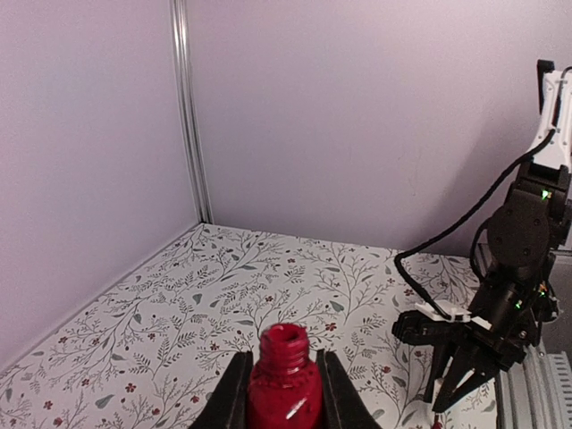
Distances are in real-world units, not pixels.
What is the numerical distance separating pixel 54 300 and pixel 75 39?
511 mm

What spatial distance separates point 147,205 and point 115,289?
0.221 m

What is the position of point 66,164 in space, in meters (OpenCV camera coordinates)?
(-0.413, -0.087, 0.477)

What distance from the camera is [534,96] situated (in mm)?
444

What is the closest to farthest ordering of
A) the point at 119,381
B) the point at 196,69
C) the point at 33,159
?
the point at 119,381 → the point at 33,159 → the point at 196,69

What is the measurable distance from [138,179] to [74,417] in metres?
0.522

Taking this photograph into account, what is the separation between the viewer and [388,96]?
57.8 cm

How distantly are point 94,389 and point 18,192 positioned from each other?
1.138ft

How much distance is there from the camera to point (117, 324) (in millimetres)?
462

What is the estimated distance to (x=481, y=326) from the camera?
23.1 centimetres

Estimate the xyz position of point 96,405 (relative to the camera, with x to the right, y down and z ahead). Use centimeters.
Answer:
(-25.8, 26.8, 30.5)

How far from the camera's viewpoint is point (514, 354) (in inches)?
8.22

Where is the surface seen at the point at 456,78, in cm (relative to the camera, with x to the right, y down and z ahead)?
(34.7, -26.5, 50.4)

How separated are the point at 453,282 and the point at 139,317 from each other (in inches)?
22.95

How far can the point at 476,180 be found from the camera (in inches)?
22.24

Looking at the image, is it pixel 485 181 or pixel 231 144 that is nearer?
pixel 485 181

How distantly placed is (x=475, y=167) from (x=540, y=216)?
0.427 metres

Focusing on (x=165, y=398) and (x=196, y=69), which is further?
(x=196, y=69)

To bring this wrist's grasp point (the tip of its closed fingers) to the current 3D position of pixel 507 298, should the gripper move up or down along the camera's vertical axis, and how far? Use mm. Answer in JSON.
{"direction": "down", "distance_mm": 34}

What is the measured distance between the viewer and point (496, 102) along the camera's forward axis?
48.7 cm

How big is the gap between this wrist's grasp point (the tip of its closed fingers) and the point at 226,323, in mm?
409

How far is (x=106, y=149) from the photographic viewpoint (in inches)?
22.15

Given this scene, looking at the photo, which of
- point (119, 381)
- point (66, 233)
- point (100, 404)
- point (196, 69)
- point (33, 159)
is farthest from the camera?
point (196, 69)

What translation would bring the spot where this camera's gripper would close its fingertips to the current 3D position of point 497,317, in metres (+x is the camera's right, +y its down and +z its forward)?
(0.207, 0.052, 0.139)

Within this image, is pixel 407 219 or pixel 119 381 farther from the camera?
pixel 407 219

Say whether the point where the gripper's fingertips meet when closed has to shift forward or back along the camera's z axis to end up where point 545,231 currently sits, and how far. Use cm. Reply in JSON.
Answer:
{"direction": "forward", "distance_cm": 8.9}

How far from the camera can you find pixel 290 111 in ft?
2.216
